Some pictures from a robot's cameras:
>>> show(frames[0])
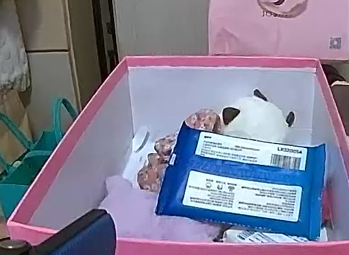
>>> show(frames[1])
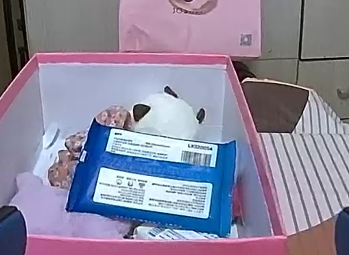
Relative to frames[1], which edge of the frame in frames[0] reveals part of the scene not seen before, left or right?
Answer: left
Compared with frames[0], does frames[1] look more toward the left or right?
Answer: right
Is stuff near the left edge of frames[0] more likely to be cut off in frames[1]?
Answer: yes
